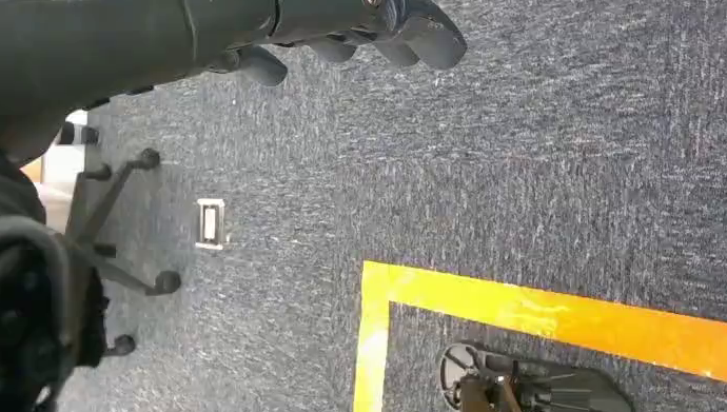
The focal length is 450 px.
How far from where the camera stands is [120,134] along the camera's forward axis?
1310 mm

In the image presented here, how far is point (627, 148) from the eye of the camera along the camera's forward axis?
524 millimetres

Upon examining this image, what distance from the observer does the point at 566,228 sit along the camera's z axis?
563 mm

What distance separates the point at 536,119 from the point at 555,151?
49mm

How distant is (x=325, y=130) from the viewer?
0.83m

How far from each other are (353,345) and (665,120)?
55.4 centimetres

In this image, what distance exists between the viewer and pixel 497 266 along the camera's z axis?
61.7cm

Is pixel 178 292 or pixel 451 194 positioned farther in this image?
pixel 178 292

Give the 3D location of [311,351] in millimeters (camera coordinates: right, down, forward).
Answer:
(-98, 273, 838)

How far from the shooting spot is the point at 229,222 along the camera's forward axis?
998 mm

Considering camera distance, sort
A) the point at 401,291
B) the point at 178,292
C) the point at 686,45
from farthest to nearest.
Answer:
1. the point at 178,292
2. the point at 401,291
3. the point at 686,45

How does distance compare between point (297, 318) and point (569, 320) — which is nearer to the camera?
point (569, 320)

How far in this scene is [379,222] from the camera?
0.74 metres

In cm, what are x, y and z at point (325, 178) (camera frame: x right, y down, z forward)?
(-7.0, -4.9, 82.2)

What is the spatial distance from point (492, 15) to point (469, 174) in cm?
22.2

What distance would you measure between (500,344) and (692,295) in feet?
0.74

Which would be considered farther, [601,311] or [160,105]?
[160,105]

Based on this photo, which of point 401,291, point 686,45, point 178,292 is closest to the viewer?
point 686,45

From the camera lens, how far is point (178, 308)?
1.12 m

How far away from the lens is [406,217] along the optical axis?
0.71 m

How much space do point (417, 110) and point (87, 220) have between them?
1.06 metres

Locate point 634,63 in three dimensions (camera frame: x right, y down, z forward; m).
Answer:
(0.310, -0.162, 0.524)

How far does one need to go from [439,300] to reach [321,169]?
32.3 centimetres
